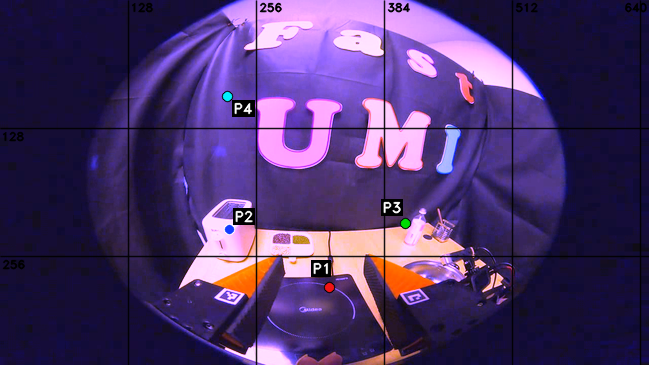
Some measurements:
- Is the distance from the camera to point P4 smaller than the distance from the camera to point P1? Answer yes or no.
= No.
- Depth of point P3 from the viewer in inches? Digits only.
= 30.2
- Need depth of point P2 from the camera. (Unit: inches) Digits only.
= 15.0
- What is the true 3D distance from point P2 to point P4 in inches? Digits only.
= 21.7
